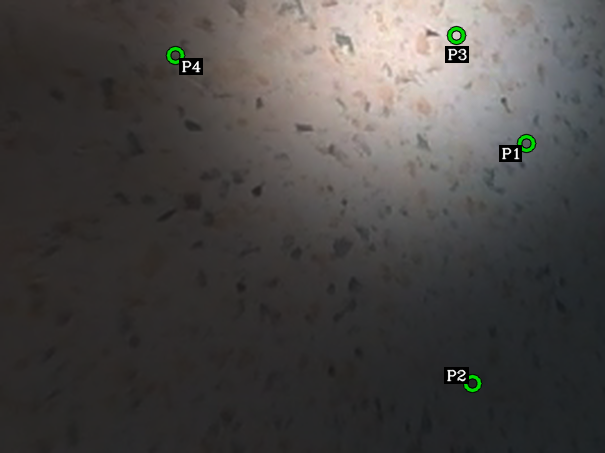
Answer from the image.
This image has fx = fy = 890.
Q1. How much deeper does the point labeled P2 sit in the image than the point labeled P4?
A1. 3.1 cm

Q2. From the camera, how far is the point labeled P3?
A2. 16.9 cm

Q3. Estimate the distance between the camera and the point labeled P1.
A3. 17.8 cm

